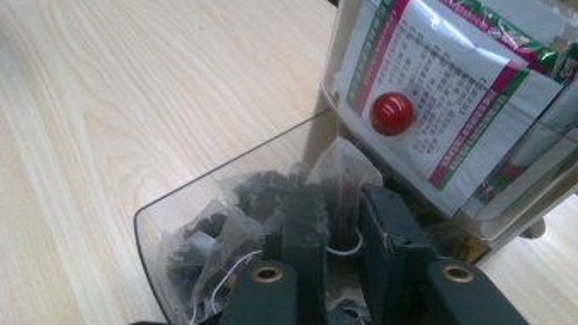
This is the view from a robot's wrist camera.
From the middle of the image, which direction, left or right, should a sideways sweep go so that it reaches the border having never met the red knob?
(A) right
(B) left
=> (B) left
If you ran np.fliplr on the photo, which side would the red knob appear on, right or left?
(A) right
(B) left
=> (B) left
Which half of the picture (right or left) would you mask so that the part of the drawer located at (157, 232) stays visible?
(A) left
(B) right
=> (B) right
